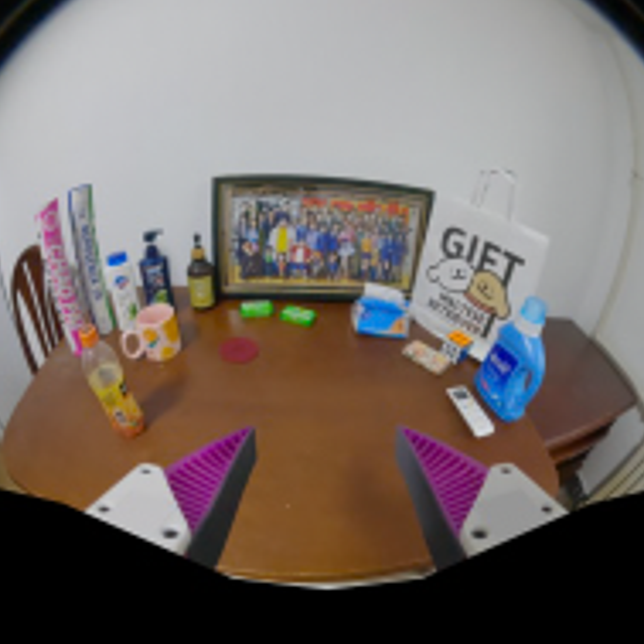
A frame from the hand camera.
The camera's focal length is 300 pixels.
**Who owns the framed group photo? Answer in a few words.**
Can't tell from the photo

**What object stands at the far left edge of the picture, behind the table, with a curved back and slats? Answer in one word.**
Chair

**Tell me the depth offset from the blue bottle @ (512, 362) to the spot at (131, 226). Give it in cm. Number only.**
28.8

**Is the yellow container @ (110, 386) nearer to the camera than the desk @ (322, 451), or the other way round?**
yellow container

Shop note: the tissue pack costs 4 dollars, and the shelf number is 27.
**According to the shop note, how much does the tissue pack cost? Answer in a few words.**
4 dollars

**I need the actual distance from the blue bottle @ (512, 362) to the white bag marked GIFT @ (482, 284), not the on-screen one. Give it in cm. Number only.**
21.4

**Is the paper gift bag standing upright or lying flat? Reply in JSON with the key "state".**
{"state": "upright"}

